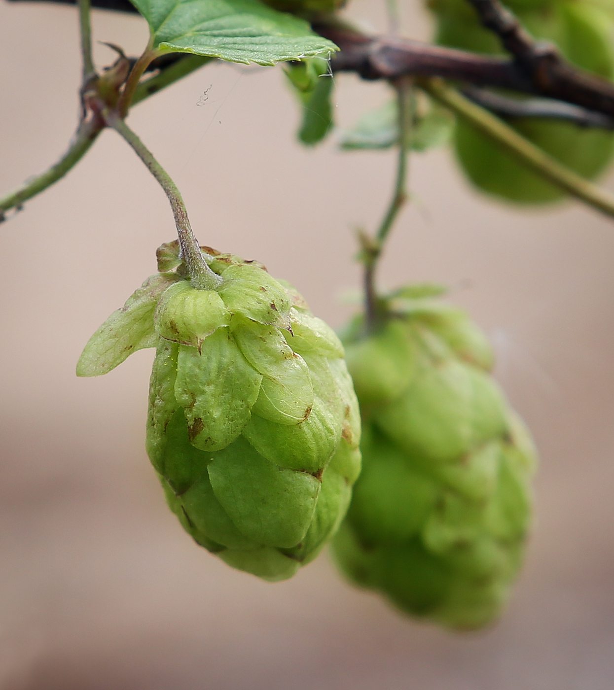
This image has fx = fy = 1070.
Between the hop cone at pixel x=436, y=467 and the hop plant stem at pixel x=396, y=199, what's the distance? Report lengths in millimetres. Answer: Roughly 29 millimetres
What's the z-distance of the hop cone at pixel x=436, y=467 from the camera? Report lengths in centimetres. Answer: Roughly 10.9 centimetres
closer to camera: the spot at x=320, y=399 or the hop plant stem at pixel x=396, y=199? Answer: The spot at x=320, y=399
